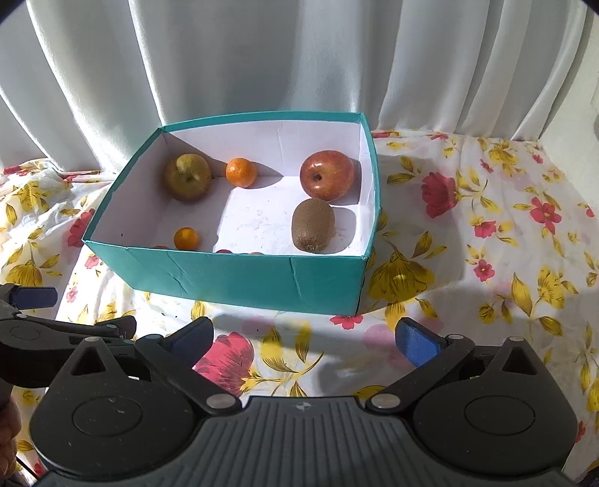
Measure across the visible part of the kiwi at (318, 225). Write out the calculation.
Actual size ~ 4.7 cm
Opposite edges: (291, 224), (334, 226)
Apparent size = sqrt((334 - 291)**2 + (226 - 224)**2) = 43 px
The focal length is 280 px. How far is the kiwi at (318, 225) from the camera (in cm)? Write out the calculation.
Distance from the camera = focal length * actual size / apparent size = 280 * 4.7 / 43 = 30.6 cm
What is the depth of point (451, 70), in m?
0.312
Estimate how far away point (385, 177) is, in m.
0.374
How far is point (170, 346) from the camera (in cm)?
8.7
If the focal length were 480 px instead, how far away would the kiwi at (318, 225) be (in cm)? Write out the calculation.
Distance from the camera = focal length * actual size / apparent size = 480 * 4.7 / 43 = 52.5 cm
